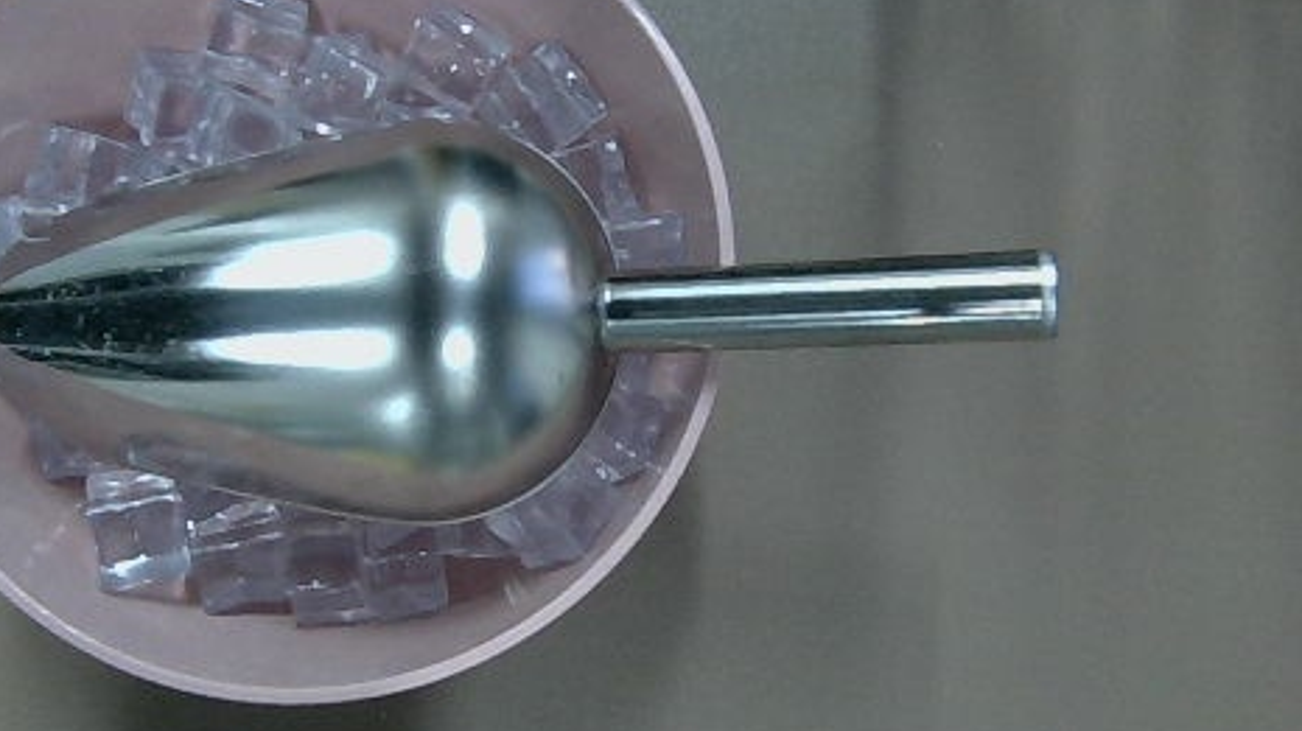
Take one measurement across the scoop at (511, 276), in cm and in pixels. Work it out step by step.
True size ~ 7.9 cm
Edges: (476, 126), (556, 467)
Size in the image = sqrt((556 - 476)**2 + (467 - 126)**2) = 350 px
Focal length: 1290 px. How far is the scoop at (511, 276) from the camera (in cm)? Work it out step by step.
Depth = focal length * true size / size in the image = 1290 * 7.9 / 350 = 29.1 cm
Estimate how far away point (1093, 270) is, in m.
0.388
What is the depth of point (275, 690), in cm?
28.0
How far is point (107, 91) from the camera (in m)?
0.331
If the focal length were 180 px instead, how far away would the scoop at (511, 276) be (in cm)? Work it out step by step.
Depth = focal length * true size / size in the image = 180 * 7.9 / 350 = 4.1 cm
